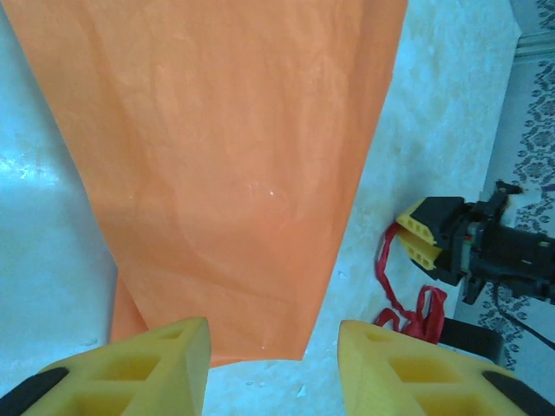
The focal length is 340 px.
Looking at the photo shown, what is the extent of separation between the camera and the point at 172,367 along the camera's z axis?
0.214ft

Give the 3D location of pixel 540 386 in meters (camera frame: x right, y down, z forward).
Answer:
(0.459, 0.300, 0.577)

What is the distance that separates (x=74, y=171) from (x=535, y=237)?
0.363 metres

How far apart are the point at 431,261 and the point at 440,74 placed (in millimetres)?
238

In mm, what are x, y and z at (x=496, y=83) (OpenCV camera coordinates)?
(401, -227, 601)

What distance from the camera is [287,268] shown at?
0.273m

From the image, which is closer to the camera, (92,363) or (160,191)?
(92,363)

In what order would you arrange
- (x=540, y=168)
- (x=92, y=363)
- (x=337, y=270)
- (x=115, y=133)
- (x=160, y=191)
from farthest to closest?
(x=540, y=168) > (x=337, y=270) > (x=160, y=191) > (x=115, y=133) > (x=92, y=363)

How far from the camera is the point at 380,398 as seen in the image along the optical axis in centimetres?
6.1

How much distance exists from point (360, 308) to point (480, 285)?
12.2 centimetres

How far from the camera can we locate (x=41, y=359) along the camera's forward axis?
6.29 inches

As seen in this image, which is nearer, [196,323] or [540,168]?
[196,323]

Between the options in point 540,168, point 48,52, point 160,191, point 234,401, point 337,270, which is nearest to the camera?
point 48,52

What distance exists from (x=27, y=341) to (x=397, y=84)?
367 mm

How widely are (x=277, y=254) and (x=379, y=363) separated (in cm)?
19.7

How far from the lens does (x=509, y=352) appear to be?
0.611m

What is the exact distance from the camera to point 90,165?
15.9 centimetres

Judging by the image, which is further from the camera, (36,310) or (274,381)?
(274,381)

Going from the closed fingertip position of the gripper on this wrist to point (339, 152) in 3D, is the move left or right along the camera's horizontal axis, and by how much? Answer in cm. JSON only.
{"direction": "right", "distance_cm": 5.8}

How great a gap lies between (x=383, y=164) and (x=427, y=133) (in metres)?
0.114

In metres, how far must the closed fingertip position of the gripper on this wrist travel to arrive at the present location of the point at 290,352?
0.187

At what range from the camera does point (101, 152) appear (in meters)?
0.162

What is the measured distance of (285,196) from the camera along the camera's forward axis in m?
0.259

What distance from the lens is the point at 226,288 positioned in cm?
23.3

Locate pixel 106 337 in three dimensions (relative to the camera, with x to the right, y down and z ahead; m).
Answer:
(-0.088, 0.067, 0.180)

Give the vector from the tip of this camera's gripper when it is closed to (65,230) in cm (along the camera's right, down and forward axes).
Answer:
(-9.7, -2.5, 6.4)

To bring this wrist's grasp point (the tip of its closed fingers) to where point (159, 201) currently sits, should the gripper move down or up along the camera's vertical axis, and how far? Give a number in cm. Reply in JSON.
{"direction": "up", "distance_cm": 3.9}
